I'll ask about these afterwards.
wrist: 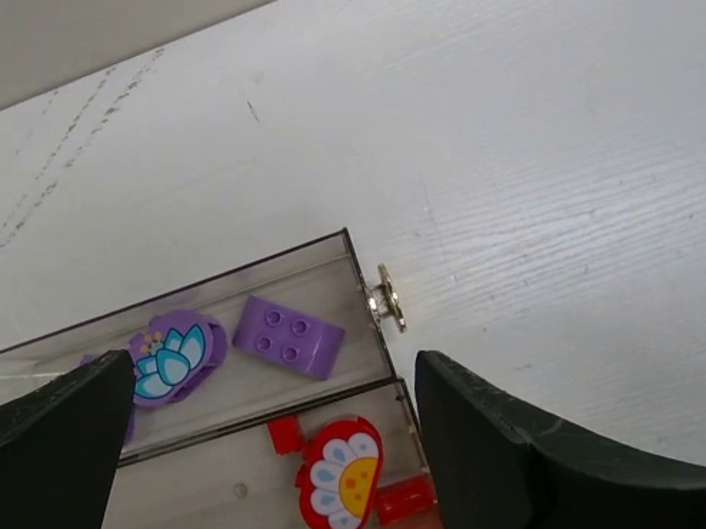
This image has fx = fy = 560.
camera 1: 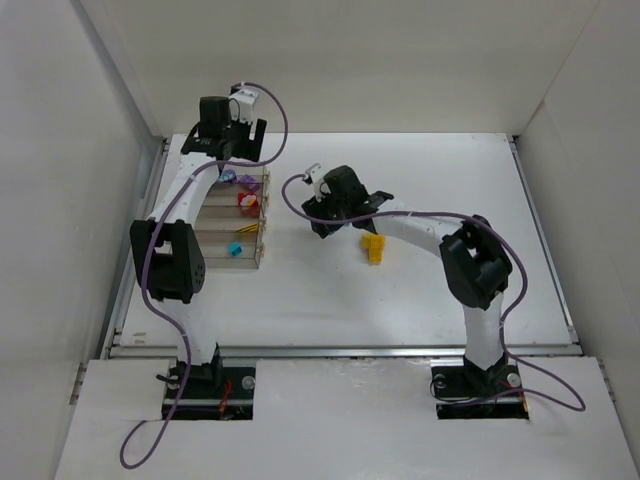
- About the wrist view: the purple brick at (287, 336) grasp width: 3.4 centimetres.
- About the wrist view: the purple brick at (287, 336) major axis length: 6.2 centimetres.
